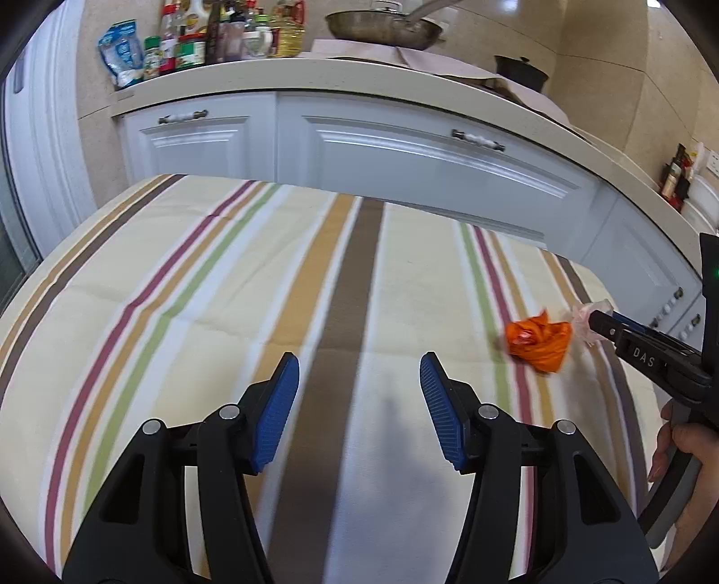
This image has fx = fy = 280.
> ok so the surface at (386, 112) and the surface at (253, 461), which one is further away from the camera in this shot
surface at (386, 112)
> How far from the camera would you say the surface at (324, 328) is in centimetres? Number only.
18.8
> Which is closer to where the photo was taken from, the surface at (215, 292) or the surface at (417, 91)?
surface at (215, 292)
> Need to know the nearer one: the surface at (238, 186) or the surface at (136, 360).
surface at (136, 360)
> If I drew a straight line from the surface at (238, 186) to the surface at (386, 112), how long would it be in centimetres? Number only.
29.8
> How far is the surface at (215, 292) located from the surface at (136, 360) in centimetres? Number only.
8.3
